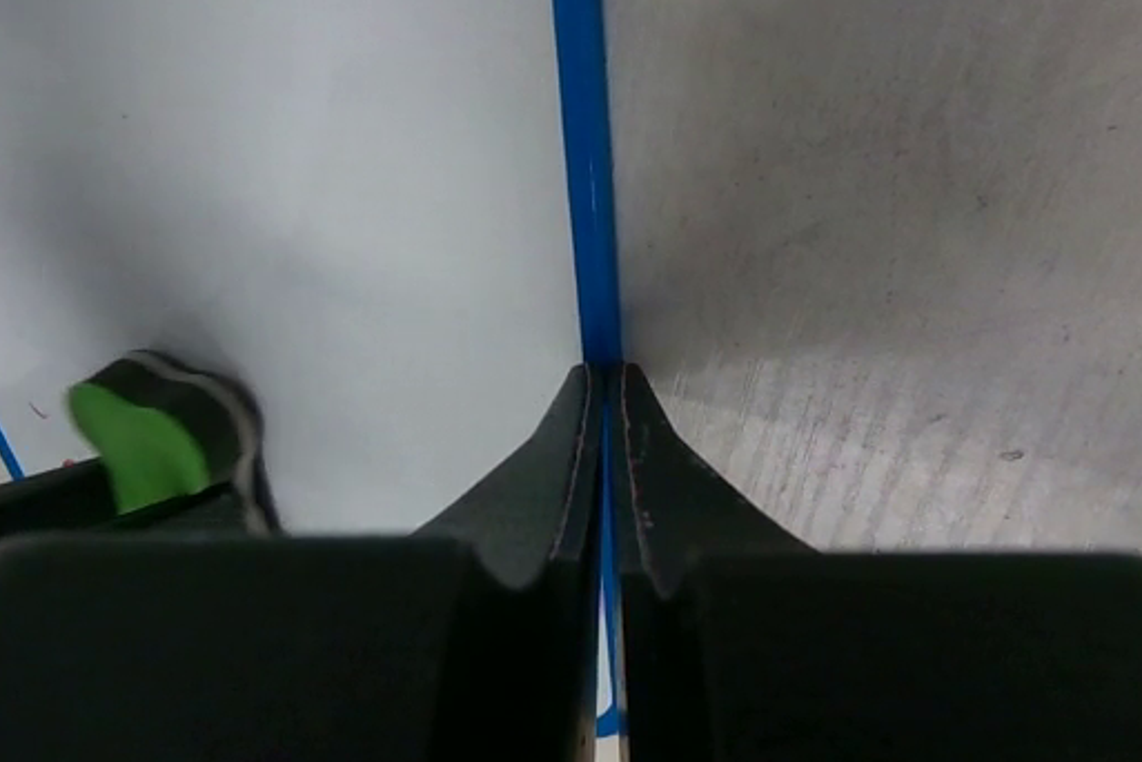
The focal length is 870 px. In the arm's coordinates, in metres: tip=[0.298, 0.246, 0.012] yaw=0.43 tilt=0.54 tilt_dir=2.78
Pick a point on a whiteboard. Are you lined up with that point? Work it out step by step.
Whiteboard: pixel (228, 88)
Where the gripper would land: (619, 368)
Error right in the image ≈ -0.079 m
Error up in the image ≈ 0.042 m
Image right, in the arm's axes = (cos(yaw), sin(yaw)) = (cos(0.43), sin(0.43)) = (0.909, 0.417)
Image up, in the arm's axes = (-sin(yaw), cos(yaw)) = (-0.417, 0.909)
Move = error right · image right + error up · image up = -0.079 · (0.909, 0.417) + 0.042 · (-0.417, 0.909) = (-0.089, 0.005) m
New position = tip + move = (0.298, 0.246) + (-0.089, 0.005) = (0.209, 0.251) m
Distance to move = √((-0.089)² + 0.005²) = 0.089 m
Lined up (within 0.02 m)? 0.089 ≥ 0.02, so no
